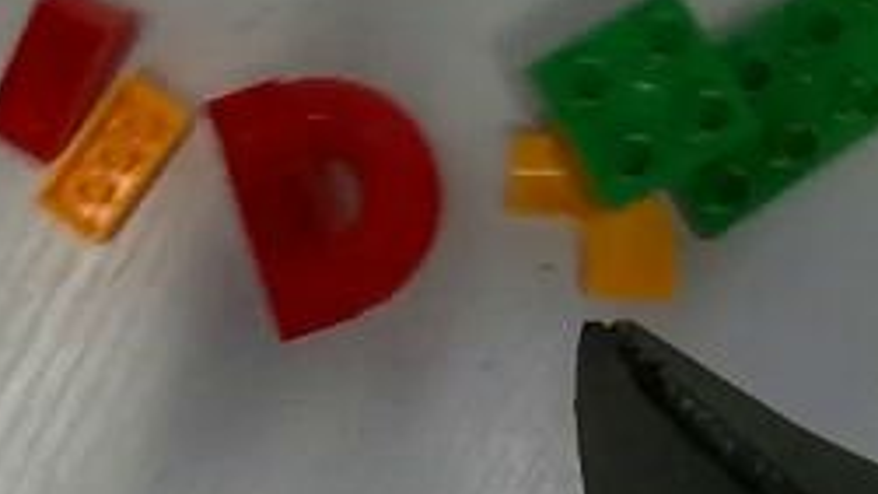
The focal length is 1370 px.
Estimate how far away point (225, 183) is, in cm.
28.0
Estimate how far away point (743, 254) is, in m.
0.28
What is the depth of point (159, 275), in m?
0.28
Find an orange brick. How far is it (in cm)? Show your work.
Pixel: (113, 159)
Endpoints: (65, 227), (167, 89)
Apparent size = √((167 - 65)² + (227 - 89)²) = 172 px
Physical size ≈ 3.4 cm
Distance from the camera = focal length × physical size / apparent size = 1370 × 3.4 / 172 = 27.1 cm
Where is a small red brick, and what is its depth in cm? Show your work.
Pixel: (61, 68)
Endpoints: (15, 48), (103, 92)
Apparent size = √((103 - 15)² + (92 - 48)²) = 98 px
Physical size ≈ 1.9 cm
Distance from the camera = focal length × physical size / apparent size = 1370 × 1.9 / 98 = 26.6 cm
